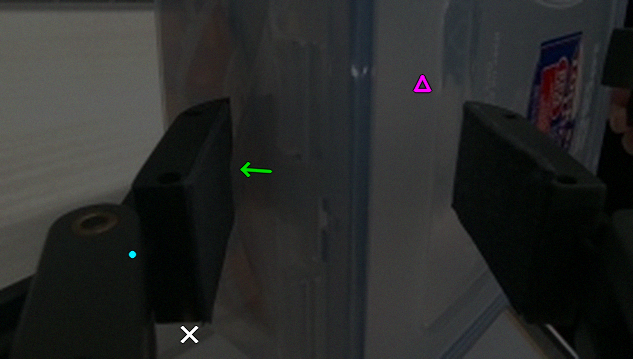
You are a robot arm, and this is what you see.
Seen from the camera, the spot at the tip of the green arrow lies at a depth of 13.1 cm.
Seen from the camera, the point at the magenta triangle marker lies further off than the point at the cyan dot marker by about 5.1 cm.
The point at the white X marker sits 35.9 cm from the camera.
